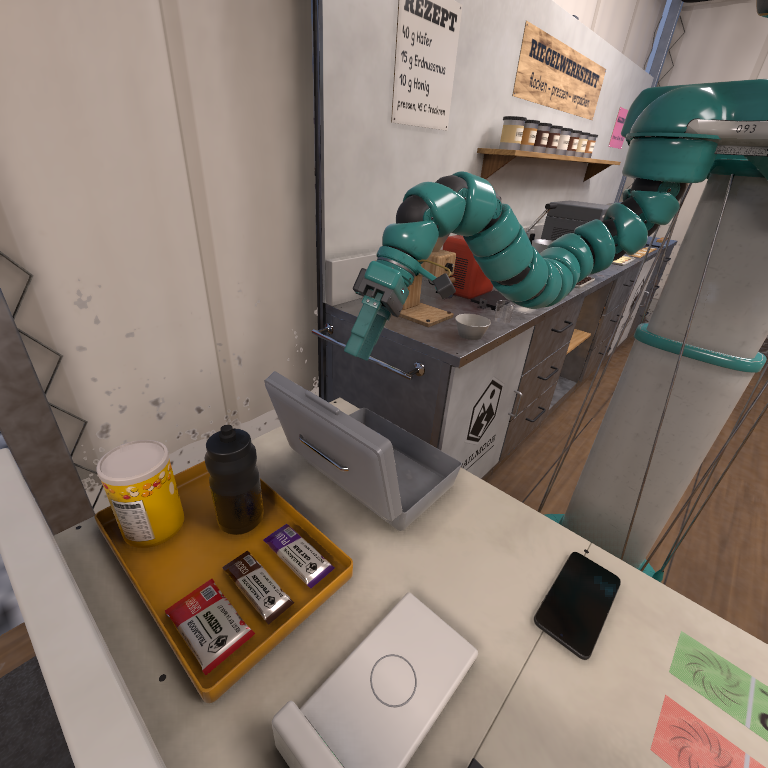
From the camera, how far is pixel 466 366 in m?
1.310

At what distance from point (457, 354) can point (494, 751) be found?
37.75 inches

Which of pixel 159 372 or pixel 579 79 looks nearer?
pixel 159 372

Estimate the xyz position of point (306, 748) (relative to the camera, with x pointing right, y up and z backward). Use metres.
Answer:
(-0.070, -0.327, -0.362)

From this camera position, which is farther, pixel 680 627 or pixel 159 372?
pixel 159 372

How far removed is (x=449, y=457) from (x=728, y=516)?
2.002 meters

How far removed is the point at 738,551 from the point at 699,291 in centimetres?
150.5

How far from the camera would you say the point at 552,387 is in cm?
225.7

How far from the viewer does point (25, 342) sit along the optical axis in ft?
3.416

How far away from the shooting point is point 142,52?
0.996 metres

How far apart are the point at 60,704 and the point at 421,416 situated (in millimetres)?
1194

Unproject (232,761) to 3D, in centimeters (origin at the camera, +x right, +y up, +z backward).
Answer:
(-14.9, -37.1, -39.6)

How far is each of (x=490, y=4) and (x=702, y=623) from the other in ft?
7.029

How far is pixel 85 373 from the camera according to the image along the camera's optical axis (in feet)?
3.821

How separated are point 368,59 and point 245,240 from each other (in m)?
0.706

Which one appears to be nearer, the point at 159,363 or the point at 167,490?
the point at 167,490

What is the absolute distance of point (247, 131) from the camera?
4.125 feet

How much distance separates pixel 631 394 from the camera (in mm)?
1177

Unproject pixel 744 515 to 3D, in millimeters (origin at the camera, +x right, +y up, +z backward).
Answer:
(1737, -634, -1942)

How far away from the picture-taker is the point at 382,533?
25.34 inches

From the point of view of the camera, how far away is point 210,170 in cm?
121.5

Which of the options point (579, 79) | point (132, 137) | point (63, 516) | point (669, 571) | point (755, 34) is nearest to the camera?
point (132, 137)

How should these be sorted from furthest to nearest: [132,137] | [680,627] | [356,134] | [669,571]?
[669,571]
[356,134]
[132,137]
[680,627]
